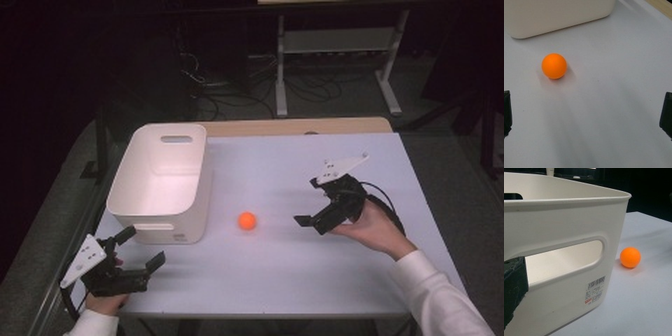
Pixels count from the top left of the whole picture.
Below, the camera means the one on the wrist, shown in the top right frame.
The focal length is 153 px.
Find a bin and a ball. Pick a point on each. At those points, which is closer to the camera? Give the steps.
Bin: at (551, 13), depth ≈ 27.8 cm
Ball: at (554, 65), depth ≈ 22.4 cm
Depths: 22.4 < 27.8
Closer: ball
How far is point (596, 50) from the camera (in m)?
0.289
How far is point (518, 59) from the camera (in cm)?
27.7
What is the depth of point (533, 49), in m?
0.291
